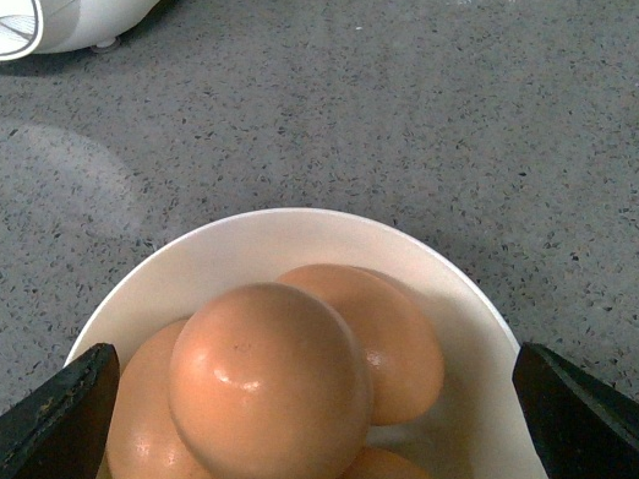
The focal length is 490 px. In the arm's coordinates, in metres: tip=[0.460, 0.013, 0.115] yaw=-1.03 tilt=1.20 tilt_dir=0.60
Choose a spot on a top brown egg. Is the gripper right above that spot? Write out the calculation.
Top brown egg: pixel (268, 403)
Going straight down, the gripper lands at: (308, 357)
Gap right in the picture ≈ -0.007 m
Gap up in the picture ≈ -0.013 m
Picture right, in the arm's axes = (cos(yaw), sin(yaw)) = (cos(-1.03), sin(-1.03)) = (0.515, -0.857)
Picture up, in the arm's axes = (-sin(yaw), cos(yaw)) = (0.857, 0.515)
Move = gap right × picture right + gap up × picture up = -0.007 × (0.515, -0.857) + (-0.013) × (0.857, 0.515) = (-0.015, -0.001) m
Target = tip + move = (0.460, 0.013) + (-0.015, -0.001) = (0.445, 0.012) m
Length of the move = √((-0.015)² + (-0.001)²) = 0.015 m
Lined up (within 0.02 m)? 0.015 < 0.02, so yes
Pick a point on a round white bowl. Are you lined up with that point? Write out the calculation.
Round white bowl: pixel (208, 265)
Going straight down, the gripper lands at: (308, 357)
Gap right in the picture ≈ -0.030 m
Gap up in the picture ≈ 0.043 m
Picture right, in the arm's axes = (cos(yaw), sin(yaw)) = (cos(-1.03), sin(-1.03)) = (0.515, -0.857)
Picture up, in the arm's axes = (-sin(yaw), cos(yaw)) = (0.857, 0.515)
Move = gap right × picture right + gap up × picture up = -0.030 × (0.515, -0.857) + 0.043 × (0.857, 0.515) = (0.021, 0.048) m
Target = tip + move = (0.460, 0.013) + (0.021, 0.048) = (0.481, 0.061) m
Length of the move = √(0.021² + 0.048²) = 0.052 m
Lined up (within 0.02 m)? 0.052 ≥ 0.02, so no
